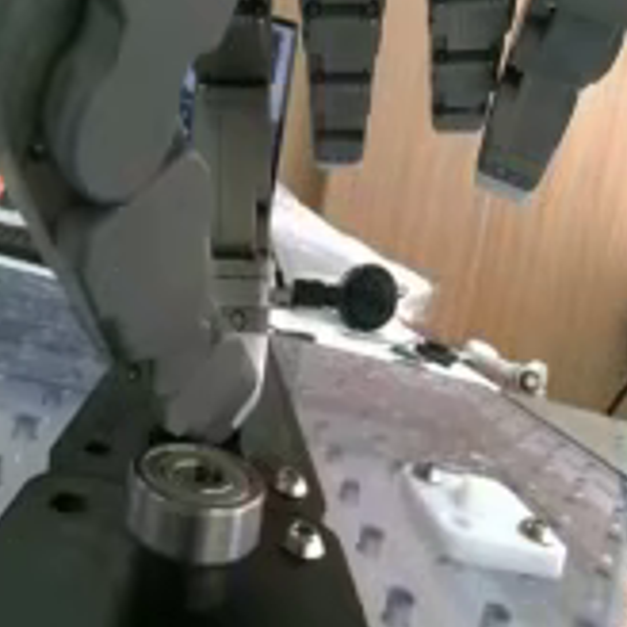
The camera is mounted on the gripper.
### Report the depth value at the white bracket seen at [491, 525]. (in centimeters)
15.2 cm

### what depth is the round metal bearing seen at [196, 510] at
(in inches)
3.2 in

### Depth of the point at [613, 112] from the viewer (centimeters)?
291.1 cm

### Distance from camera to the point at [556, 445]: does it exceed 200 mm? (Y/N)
Y

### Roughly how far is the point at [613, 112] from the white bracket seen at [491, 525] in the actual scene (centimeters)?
331.4 cm

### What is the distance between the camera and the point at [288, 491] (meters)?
0.135 m

